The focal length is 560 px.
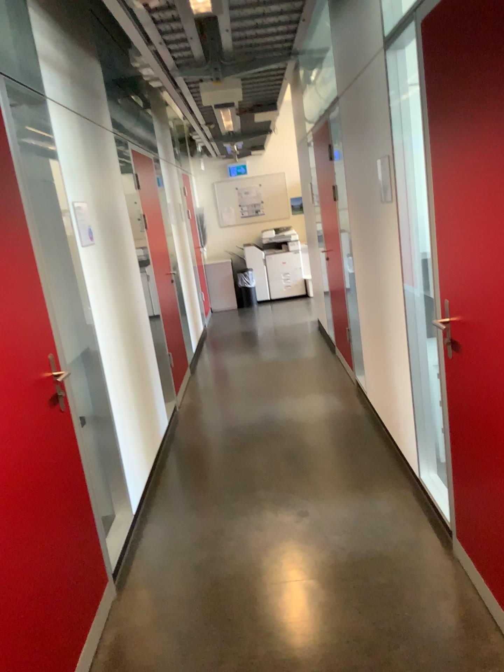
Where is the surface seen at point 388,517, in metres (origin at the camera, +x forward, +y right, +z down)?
(2.70, 0.67, 0.92)

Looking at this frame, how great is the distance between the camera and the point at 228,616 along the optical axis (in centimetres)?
221

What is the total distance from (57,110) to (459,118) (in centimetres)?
185

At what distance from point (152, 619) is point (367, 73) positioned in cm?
263

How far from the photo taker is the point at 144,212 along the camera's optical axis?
440 cm

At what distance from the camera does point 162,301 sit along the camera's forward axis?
15.1 feet

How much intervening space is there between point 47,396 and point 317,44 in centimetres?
243

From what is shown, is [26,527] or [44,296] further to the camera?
[44,296]

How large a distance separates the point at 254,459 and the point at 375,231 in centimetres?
160

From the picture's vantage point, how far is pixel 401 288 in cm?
271

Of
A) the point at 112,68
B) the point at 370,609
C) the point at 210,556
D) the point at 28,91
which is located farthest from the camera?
the point at 112,68

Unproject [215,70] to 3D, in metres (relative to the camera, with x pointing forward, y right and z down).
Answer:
(3.01, -0.19, -1.40)

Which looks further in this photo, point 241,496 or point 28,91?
point 241,496

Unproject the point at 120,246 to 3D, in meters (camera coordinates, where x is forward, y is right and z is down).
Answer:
(3.40, -0.79, -0.50)

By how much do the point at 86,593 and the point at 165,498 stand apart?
106cm

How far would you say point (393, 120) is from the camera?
2.42m

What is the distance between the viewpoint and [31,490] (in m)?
1.78

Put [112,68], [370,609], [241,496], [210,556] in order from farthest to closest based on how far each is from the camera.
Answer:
1. [112,68]
2. [241,496]
3. [210,556]
4. [370,609]

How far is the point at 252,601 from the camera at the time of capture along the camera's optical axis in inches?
89.7

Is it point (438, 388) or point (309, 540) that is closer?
point (438, 388)

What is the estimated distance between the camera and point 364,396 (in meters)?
4.15

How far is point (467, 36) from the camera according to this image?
153cm

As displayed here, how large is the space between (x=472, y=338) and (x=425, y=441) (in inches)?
34.8
